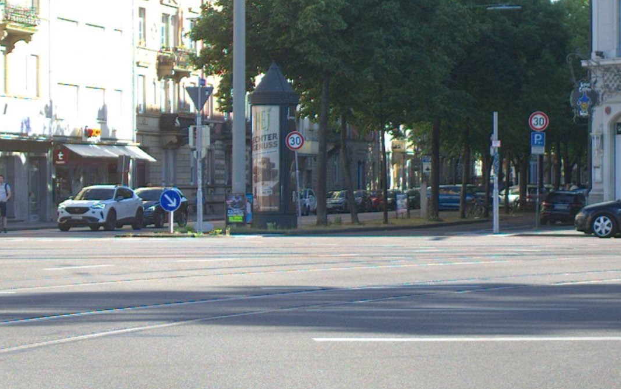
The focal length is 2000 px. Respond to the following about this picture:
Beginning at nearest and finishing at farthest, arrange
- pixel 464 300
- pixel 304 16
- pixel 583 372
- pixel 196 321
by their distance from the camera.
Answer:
1. pixel 583 372
2. pixel 196 321
3. pixel 464 300
4. pixel 304 16

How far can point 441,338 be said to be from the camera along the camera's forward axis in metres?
17.4

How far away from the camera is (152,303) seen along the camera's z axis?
2112cm

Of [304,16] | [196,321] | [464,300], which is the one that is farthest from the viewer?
[304,16]

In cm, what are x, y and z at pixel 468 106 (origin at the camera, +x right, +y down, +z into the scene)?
(624, -347, 7961)

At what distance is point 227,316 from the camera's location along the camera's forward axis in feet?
63.5

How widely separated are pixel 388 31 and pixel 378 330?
5103 cm

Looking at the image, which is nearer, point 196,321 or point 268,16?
point 196,321

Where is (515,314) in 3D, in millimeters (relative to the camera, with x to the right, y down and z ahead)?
(2052, 1186, 20142)

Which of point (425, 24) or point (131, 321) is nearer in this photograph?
point (131, 321)

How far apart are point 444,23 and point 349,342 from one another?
53147 mm

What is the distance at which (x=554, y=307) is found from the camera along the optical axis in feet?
68.1

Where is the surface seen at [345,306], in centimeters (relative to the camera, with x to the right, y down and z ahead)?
(36, 115, 2065)

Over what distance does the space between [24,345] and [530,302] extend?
736 cm

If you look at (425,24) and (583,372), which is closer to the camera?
(583,372)

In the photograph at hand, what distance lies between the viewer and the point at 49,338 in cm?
1668

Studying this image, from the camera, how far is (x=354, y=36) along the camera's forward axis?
68.7 m

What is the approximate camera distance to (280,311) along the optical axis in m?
19.8

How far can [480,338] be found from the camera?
683 inches

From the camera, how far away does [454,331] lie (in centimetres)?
1801

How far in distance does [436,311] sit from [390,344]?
333 centimetres

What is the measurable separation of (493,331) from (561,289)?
18.8 feet

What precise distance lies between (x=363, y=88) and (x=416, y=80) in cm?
203
